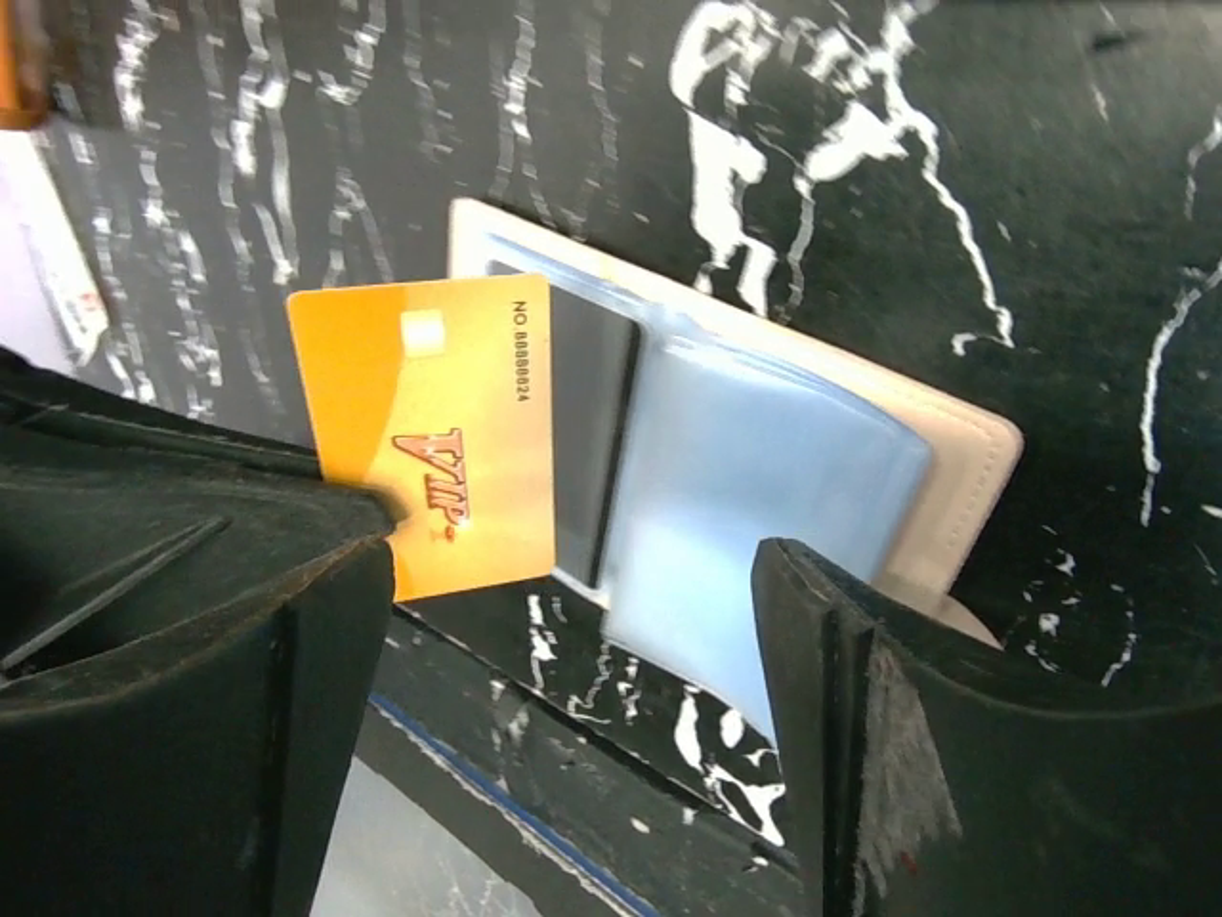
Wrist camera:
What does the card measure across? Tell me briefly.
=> The breadth of the card is about 5.2 centimetres.
